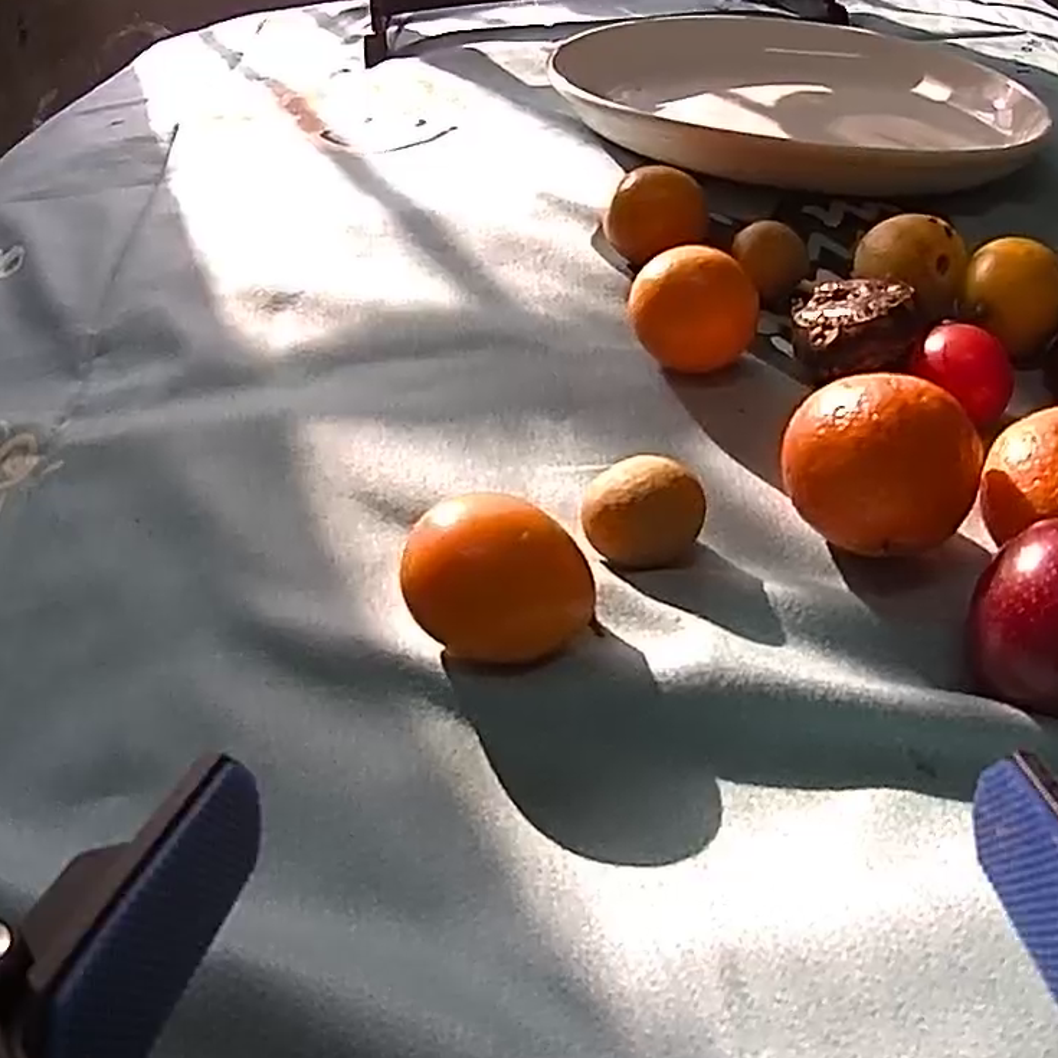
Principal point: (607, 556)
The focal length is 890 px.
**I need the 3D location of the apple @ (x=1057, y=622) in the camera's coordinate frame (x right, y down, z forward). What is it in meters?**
(0.085, 0.022, 0.154)

